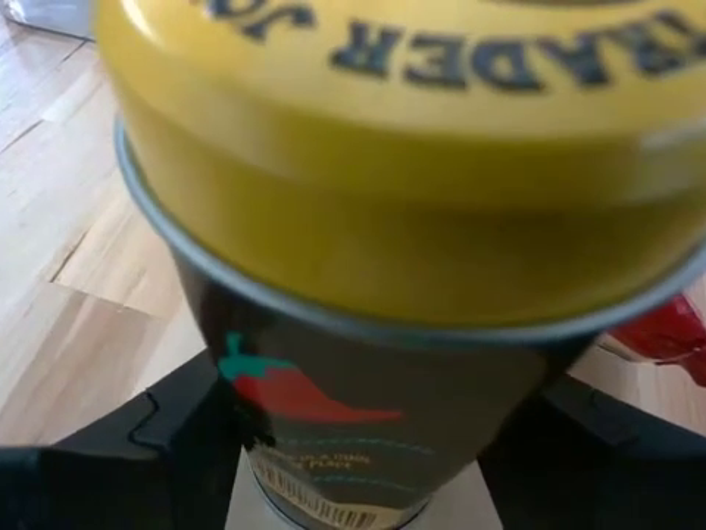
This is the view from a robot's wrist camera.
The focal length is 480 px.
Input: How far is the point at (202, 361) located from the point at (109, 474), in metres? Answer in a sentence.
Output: The distance of the point at (202, 361) from the point at (109, 474) is about 0.042 m.
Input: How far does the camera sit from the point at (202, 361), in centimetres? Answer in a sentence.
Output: Looking through the camera, the point at (202, 361) is about 8.5 cm away.
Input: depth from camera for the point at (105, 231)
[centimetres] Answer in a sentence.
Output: The range from the camera to the point at (105, 231) is 14.6 cm.
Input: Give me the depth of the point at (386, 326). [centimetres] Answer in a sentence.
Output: From the viewpoint of this photo, the point at (386, 326) is 4.4 cm away.
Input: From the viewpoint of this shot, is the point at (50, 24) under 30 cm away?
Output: Yes
